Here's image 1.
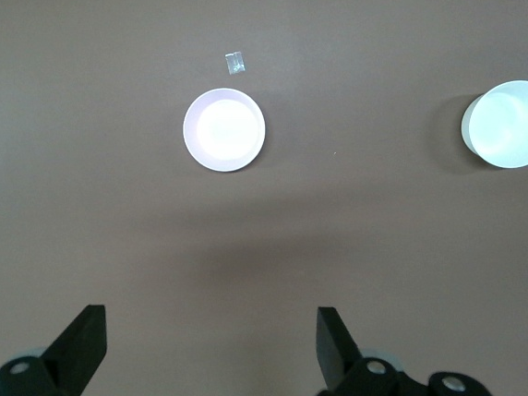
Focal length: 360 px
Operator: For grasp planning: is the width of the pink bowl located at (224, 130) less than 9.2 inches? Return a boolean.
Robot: true
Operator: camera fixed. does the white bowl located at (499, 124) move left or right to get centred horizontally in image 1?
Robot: left
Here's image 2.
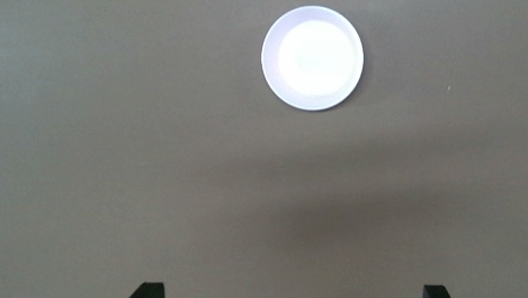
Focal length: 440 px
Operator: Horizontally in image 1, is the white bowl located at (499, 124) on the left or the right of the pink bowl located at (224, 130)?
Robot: right
